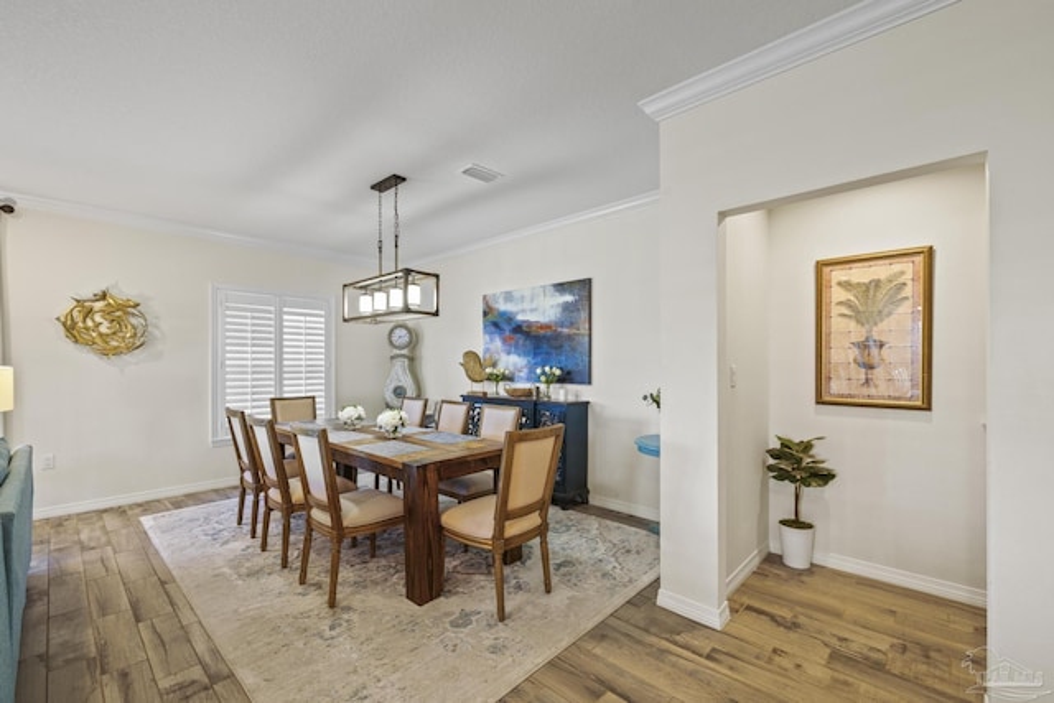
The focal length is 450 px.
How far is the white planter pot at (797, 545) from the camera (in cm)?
283.0
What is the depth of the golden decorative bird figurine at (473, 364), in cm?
486.3
